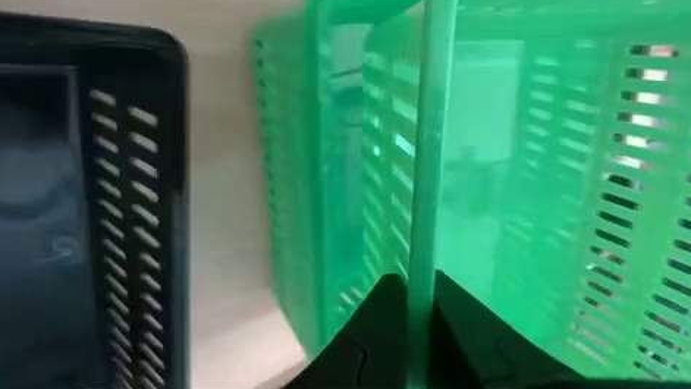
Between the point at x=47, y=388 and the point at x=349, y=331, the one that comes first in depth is the point at x=349, y=331.
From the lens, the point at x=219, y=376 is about 23.0cm away.
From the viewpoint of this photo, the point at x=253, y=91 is 18.7cm away.
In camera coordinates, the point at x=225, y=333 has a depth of 22.3cm.
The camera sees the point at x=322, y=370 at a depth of 6.1cm.
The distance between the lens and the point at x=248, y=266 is 21.7cm.
